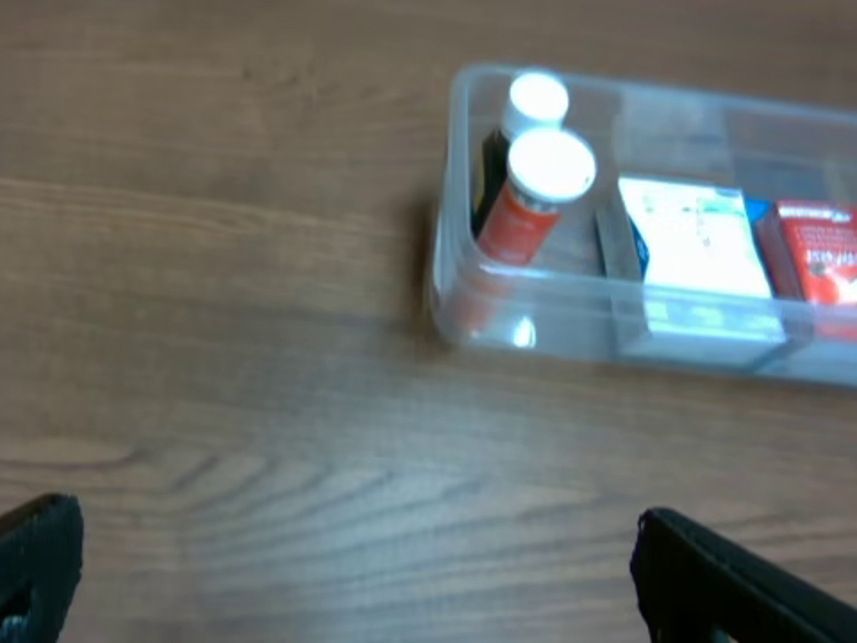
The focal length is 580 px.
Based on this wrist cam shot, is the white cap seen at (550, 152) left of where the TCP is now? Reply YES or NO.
NO.

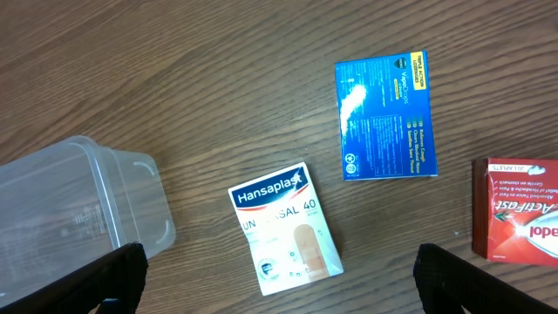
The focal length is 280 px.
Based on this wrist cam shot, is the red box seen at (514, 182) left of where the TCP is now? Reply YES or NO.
NO.

